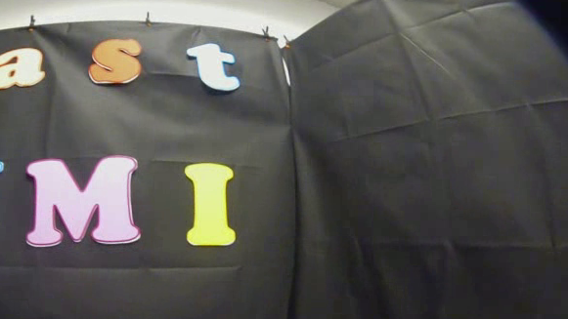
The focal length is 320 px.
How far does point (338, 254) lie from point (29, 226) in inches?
40.23

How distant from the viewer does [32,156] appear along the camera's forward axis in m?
0.782

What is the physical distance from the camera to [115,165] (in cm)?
91.3

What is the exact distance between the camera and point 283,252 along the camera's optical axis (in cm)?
110.4

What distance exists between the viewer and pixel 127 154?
0.946 meters

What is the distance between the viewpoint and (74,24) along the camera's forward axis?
103.6 centimetres

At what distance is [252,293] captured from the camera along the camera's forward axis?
3.271 ft

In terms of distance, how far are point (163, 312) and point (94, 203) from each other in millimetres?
469

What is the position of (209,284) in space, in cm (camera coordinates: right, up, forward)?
(-22.9, -46.7, 93.0)

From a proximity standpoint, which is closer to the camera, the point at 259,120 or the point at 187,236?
the point at 187,236

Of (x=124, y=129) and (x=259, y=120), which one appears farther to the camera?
(x=259, y=120)

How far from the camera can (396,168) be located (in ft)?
3.192

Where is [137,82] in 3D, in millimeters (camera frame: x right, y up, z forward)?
(-507, 356, 1063)

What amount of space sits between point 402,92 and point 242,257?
865 mm

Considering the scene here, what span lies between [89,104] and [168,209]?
0.517 m

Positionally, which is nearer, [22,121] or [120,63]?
[22,121]

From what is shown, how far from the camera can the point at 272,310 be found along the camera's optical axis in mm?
1016

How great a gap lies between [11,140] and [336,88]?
1.195 m

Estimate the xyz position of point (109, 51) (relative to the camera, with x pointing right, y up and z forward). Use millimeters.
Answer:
(-623, 544, 1059)

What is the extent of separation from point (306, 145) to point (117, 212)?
75.7 centimetres

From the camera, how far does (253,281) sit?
1011 millimetres
